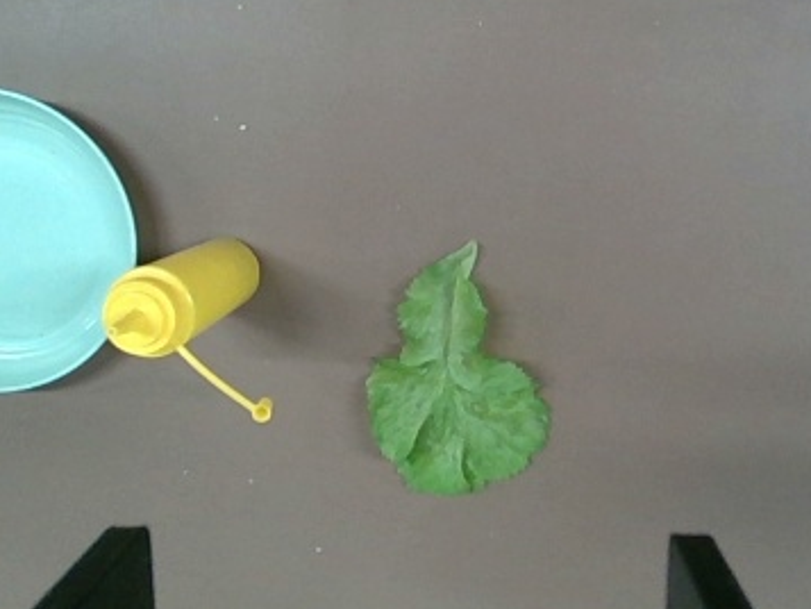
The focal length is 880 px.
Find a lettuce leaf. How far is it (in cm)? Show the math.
Location: (457, 412)
Edges: (405, 295), (487, 483)
Span in pixels = sqrt((487 - 405)^2 + (483 - 295)^2) = 205 px
Real span: about 14.1 cm
Depth = focal length * real span / span in pixels = 880 * 14.1 / 205 = 60.5 cm
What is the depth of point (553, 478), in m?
0.605
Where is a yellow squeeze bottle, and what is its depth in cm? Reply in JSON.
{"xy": [160, 307], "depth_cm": 43.8}
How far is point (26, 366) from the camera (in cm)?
57.9
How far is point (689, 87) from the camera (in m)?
0.570
